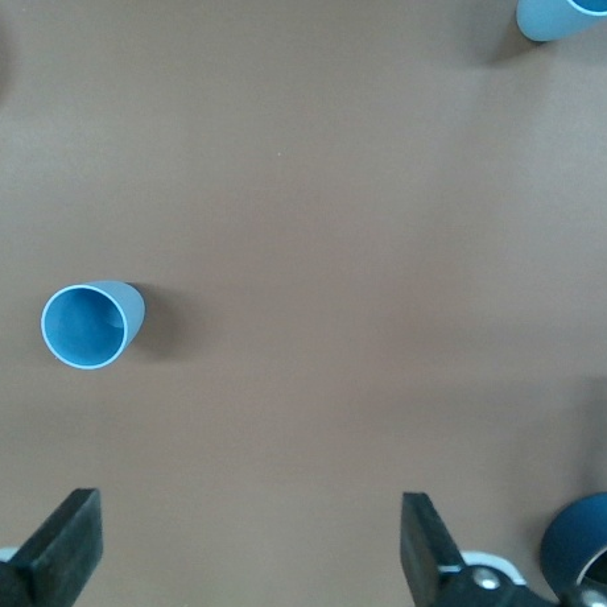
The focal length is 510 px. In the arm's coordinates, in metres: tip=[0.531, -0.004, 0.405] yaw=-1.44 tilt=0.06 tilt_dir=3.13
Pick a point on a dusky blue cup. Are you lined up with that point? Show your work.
Dusky blue cup: pixel (91, 319)
Going straight down, the gripper lands at: (279, 309)
Gap right in the image: about -0.197 m
Gap up in the image: about -0.005 m
Image right, in the arm's axes = (cos(yaw), sin(yaw)) = (cos(-1.44), sin(-1.44)) = (0.130, -0.991)
Image up, in the arm's axes = (-sin(yaw), cos(yaw)) = (0.991, 0.130)
Move = gap right * image right + gap up * image up = -0.197 * (0.130, -0.991) + (-0.005) * (0.991, 0.130) = (-0.031, 0.195) m
Goal = tip + move = (0.531, -0.004) + (-0.031, 0.195) = (0.500, 0.191) m
Length of the move = sqrt((-0.031)^2 + 0.195^2) = 0.197 m
Lined up (within 0.02 m)? 0.197 >= 0.02, so no
